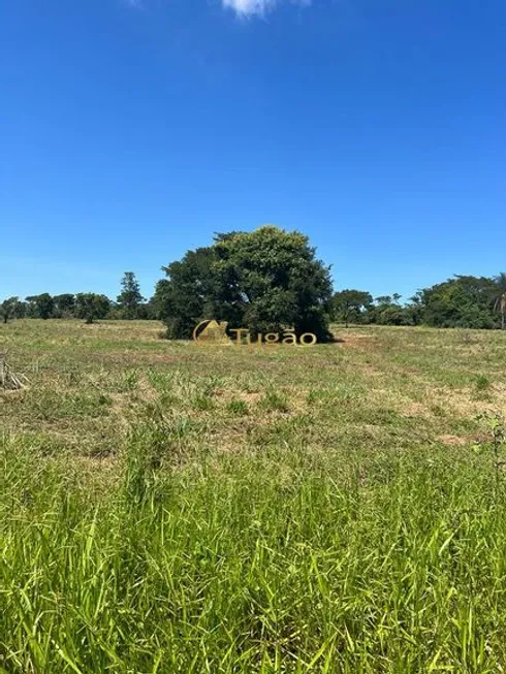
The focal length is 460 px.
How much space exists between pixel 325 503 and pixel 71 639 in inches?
66.5

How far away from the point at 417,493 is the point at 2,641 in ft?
8.12

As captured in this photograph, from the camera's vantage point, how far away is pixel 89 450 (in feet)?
16.7

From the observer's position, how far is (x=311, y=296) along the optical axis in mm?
30438

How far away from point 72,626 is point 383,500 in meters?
2.00

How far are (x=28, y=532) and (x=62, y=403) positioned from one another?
542 centimetres

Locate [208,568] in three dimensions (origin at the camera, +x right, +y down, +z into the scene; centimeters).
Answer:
(-20, 103, 207)

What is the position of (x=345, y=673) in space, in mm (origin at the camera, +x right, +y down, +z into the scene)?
(324, 1179, 1619)

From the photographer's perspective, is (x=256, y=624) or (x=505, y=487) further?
(x=505, y=487)

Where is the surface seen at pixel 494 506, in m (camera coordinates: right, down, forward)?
(1.48, 1.04, 2.84)

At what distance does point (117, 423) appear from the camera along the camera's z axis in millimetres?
6305

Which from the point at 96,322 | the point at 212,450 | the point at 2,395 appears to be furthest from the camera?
the point at 96,322

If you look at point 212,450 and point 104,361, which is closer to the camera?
point 212,450

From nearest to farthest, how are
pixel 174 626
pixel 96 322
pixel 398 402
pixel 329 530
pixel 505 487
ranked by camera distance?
pixel 174 626, pixel 329 530, pixel 505 487, pixel 398 402, pixel 96 322

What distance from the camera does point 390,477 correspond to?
13.4 ft

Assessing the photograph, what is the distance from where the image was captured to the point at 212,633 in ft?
5.58

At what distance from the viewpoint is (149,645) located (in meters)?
1.65

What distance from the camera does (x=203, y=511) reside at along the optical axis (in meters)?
2.66

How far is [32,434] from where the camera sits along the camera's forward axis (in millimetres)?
5527

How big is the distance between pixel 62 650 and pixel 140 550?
27.3 inches

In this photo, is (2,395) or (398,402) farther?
(398,402)

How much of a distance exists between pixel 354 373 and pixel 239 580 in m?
12.2

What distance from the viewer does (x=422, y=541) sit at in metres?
2.39
